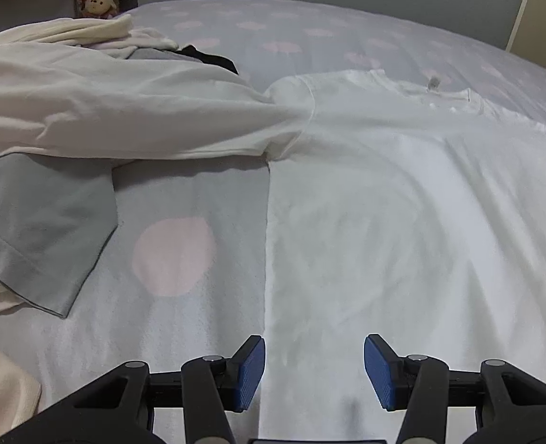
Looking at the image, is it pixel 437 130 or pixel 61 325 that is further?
pixel 437 130

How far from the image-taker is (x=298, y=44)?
0.617 m

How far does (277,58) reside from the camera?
54.8 centimetres

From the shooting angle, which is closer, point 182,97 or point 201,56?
point 182,97

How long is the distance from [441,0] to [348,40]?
1.385m

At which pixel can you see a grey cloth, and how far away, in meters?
(40, 226), 0.225 meters

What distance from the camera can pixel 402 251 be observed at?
255 mm

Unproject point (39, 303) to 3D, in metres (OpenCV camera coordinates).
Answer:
(-0.166, 0.051, 0.202)

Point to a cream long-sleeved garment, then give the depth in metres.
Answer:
(77, 108), 0.250 metres

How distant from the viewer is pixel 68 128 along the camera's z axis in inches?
9.93

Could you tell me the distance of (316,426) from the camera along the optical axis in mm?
163

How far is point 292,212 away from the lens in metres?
0.278

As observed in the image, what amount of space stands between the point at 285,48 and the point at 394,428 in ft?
2.014

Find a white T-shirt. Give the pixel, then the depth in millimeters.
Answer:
(433, 226), 277 millimeters

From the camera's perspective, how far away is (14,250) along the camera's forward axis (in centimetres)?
20.5

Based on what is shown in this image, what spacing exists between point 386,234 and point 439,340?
9.8 centimetres

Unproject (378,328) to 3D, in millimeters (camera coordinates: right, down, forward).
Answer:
(66, 67, 207)

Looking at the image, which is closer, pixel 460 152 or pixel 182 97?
pixel 182 97

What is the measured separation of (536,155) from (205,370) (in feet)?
1.738

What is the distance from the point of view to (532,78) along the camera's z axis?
2.639 ft

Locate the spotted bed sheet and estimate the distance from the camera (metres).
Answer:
(172, 251), 0.246 metres
